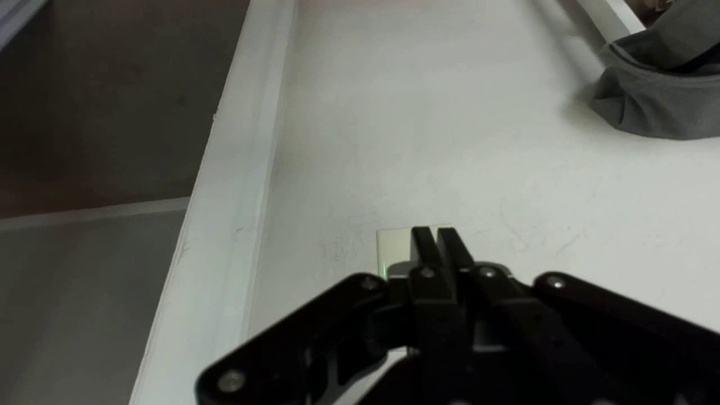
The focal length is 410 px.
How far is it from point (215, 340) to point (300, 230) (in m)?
0.133

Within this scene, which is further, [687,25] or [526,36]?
[526,36]

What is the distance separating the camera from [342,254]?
41.1 cm

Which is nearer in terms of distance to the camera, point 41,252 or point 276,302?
point 276,302

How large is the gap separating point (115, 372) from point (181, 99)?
104.8 cm

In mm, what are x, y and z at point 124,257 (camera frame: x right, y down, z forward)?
(-1068, 238, 1855)

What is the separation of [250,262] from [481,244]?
22.5cm

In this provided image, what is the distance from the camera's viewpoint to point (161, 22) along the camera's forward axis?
1.261 meters

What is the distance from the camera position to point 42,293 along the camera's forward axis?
1798 mm

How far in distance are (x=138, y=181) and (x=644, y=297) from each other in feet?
6.312

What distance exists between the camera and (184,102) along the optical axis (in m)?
1.495

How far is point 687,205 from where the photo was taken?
15.48 inches

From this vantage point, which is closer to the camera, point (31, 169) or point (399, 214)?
point (399, 214)

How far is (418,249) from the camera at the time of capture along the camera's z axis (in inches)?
5.85

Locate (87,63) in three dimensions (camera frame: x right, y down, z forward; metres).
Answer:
(-0.899, -0.462, 1.351)

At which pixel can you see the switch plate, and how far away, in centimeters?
(394,247), 40.7 centimeters

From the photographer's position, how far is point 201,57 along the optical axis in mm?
1356

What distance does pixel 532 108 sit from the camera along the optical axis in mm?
490
